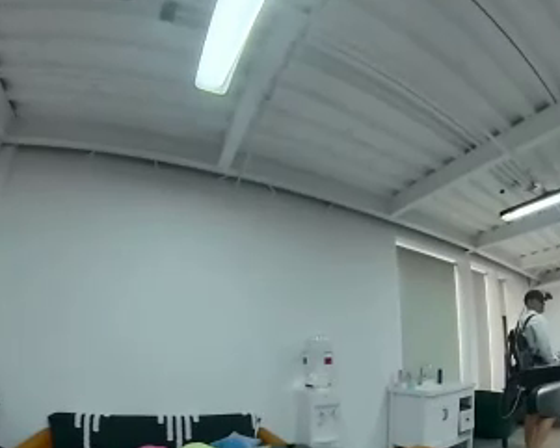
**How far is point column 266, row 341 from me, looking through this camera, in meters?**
about 2.18 metres

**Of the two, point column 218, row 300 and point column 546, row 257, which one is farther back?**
point column 546, row 257

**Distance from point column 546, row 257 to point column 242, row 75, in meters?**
about 5.85 metres

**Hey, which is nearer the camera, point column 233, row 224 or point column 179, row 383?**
point column 179, row 383

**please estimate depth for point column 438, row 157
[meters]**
about 2.48 metres

